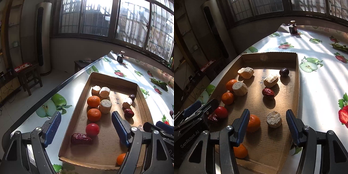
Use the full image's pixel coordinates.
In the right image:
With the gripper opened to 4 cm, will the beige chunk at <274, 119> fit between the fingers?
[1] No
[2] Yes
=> 2
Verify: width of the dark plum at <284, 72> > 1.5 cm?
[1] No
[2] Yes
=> 2
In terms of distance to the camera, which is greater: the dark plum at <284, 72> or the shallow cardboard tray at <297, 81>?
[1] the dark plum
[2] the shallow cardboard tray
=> 1
